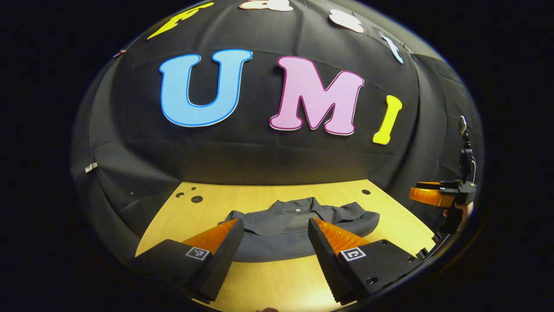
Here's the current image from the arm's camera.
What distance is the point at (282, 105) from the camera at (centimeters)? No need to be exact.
43 cm
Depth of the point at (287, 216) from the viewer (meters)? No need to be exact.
0.46 m
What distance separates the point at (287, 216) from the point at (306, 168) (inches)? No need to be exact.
10 in
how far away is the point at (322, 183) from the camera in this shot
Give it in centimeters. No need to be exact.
69 cm
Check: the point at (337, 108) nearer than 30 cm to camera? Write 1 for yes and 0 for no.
0
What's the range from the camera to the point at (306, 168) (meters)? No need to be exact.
0.61 m
